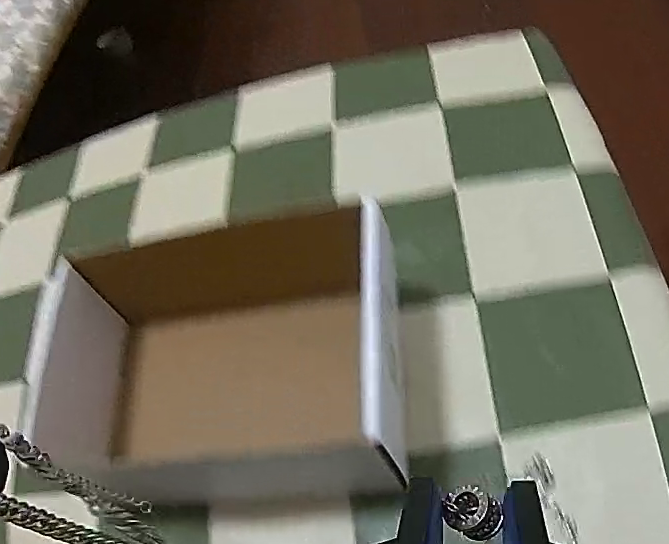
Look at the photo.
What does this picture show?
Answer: An open, empty box sits on a green and cream checkered surface, with silvery chain-like items and dark gripper fingers near the bottom edge.
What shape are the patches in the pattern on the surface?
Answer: They are squares.
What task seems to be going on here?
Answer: Picking up chain-like items, perhaps to box them.
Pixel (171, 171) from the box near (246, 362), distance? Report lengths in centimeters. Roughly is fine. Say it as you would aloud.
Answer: nineteen centimetres
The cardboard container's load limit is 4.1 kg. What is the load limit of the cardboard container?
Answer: Its load limit is 4.1 kg.
